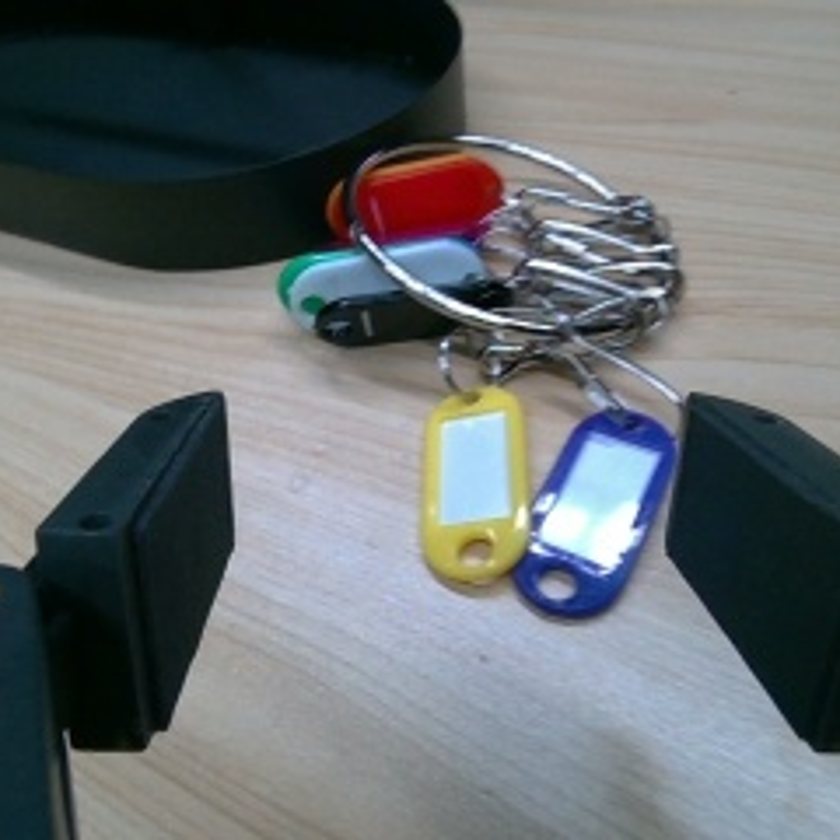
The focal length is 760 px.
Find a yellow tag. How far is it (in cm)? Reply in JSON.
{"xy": [477, 484], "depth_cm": 15.2}
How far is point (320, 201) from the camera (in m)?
0.211
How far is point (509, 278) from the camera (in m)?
0.187
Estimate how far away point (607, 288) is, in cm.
18.0
